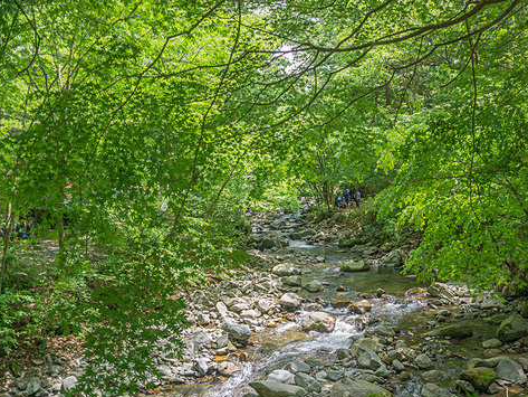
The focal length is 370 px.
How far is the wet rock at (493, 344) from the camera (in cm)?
660.0
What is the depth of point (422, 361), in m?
6.146
